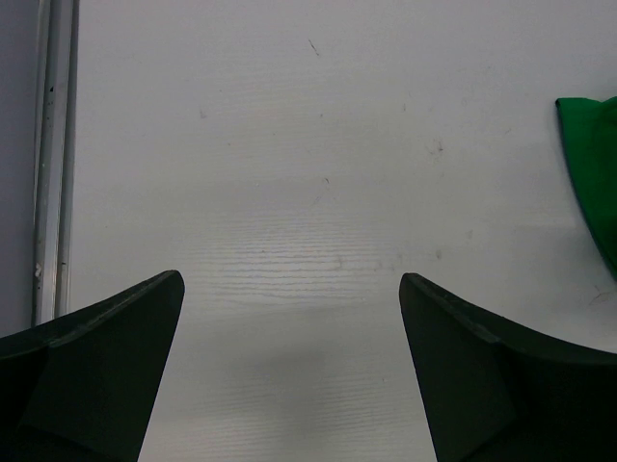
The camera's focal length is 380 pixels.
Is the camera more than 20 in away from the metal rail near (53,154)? No.
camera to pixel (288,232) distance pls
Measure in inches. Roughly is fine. About 11 in.
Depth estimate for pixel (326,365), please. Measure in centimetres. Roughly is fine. About 27 cm.
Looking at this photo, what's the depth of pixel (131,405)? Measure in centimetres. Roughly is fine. About 11 cm.
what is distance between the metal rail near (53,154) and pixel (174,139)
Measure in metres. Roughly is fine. About 0.10 m.
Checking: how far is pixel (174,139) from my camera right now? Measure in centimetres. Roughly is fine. About 29 cm.
